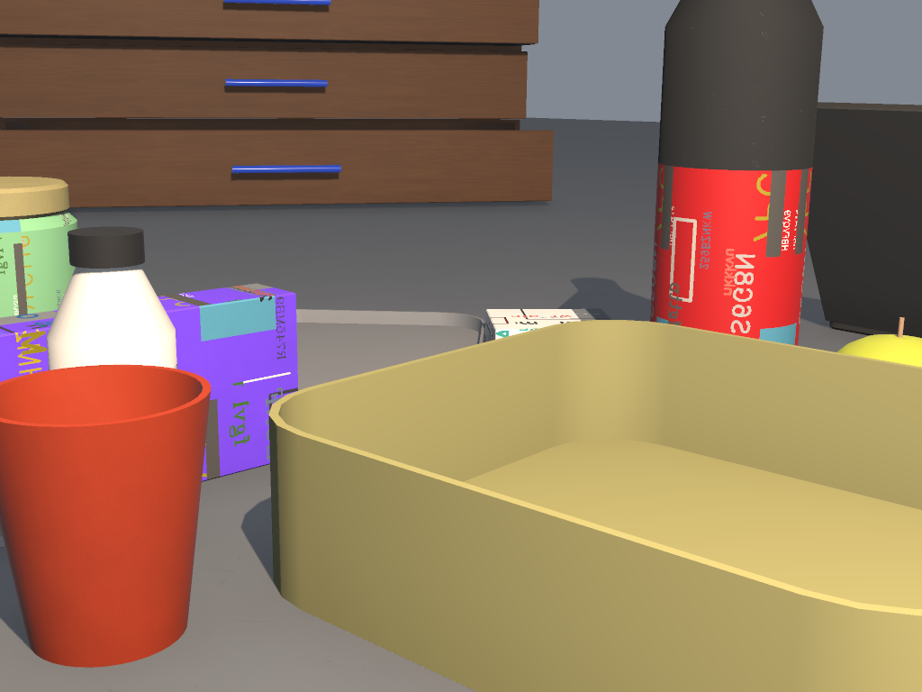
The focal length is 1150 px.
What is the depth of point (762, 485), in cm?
58.4
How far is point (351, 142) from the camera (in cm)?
173.3
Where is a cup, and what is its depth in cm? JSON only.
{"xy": [102, 506], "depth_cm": 38.4}
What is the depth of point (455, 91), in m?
1.907
